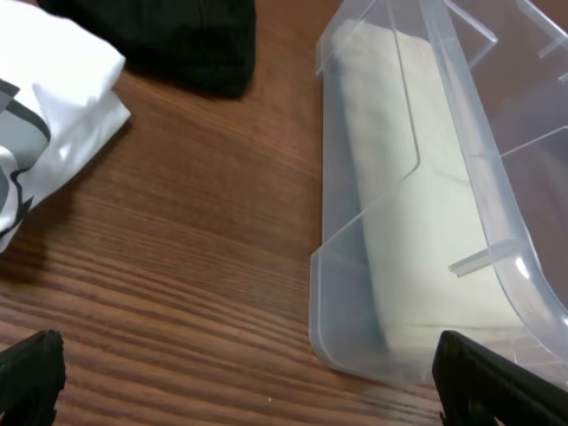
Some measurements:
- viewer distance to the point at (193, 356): 8 inches.
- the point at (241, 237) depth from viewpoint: 10 inches.
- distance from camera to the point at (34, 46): 7 inches.
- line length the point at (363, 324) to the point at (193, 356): 3 inches.
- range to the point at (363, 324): 8 inches.
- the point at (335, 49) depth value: 14 inches.
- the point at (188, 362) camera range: 7 inches.
